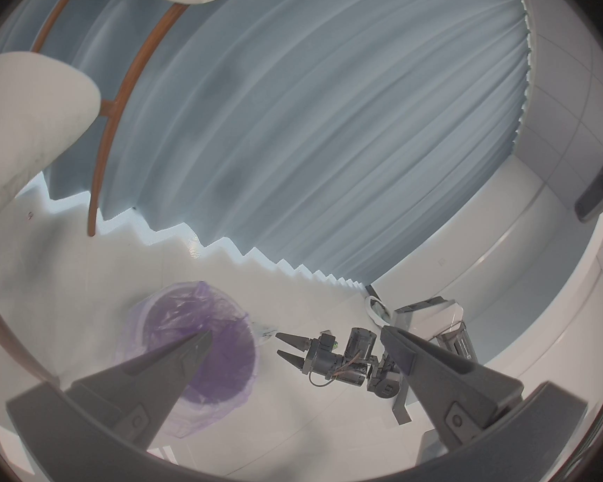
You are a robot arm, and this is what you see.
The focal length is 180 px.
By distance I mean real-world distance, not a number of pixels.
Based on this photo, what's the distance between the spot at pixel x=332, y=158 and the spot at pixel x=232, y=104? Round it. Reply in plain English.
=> About 17 in.
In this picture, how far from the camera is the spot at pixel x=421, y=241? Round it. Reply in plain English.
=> It's roughly 72 in from the lens.
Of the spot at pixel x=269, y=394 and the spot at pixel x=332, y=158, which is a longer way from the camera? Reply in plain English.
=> That would be the spot at pixel x=332, y=158.
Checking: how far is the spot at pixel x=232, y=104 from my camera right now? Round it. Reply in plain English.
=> About 15 in.
